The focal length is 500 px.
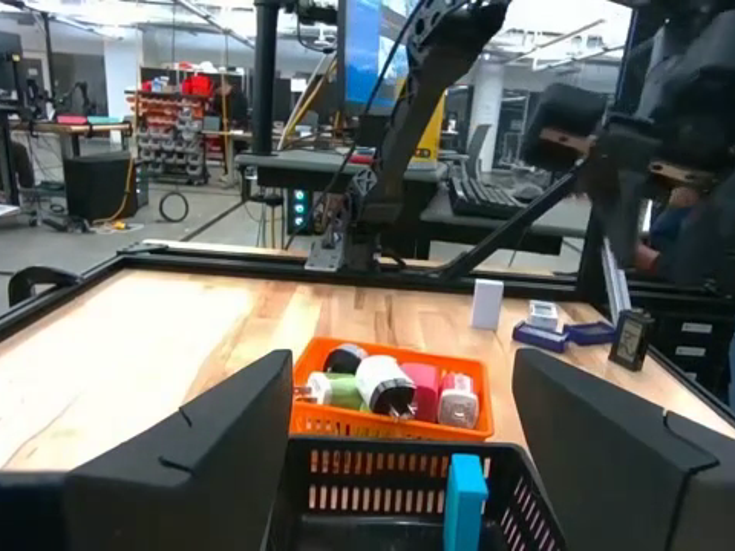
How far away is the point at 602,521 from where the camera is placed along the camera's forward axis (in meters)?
0.074

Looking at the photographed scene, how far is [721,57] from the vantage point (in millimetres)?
264

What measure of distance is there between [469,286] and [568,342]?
0.608 ft

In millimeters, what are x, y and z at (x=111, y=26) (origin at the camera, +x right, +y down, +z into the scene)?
(-2106, -2044, 4020)

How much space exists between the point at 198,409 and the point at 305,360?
1.123 feet

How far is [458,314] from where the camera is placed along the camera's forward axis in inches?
26.61

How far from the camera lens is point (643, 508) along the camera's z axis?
65 millimetres

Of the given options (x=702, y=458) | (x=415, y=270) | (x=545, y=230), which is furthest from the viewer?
(x=545, y=230)

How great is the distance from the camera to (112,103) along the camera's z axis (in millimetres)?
4215

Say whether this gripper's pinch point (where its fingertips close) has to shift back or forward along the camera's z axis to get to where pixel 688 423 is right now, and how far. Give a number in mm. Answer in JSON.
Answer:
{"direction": "back", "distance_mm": 40}

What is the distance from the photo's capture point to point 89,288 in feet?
2.143

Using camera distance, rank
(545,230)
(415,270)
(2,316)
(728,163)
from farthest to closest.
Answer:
(545,230) > (415,270) > (2,316) > (728,163)

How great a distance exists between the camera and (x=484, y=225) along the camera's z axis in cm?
103.0

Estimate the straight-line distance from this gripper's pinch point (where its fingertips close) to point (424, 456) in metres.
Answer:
0.222

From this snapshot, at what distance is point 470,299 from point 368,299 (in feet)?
0.512

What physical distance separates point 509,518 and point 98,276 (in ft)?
2.022

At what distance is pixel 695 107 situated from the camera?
0.299 m

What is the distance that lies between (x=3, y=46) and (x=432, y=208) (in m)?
3.839

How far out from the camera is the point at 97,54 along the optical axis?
4100 mm

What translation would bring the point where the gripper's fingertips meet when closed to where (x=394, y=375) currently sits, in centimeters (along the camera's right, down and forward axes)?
(1.0, 4.9, 23.4)

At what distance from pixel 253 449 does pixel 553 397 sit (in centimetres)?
5.2

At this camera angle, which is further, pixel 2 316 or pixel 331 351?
pixel 2 316

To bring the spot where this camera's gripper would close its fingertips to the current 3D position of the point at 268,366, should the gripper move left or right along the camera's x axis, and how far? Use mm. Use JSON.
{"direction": "left", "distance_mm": 27}

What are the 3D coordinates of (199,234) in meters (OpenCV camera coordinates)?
(-1.212, -0.293, 3.566)

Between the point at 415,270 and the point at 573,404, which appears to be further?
the point at 415,270

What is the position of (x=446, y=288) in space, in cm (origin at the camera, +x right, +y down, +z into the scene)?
(12.0, 2.0, 76.2)

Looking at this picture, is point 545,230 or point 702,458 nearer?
point 702,458
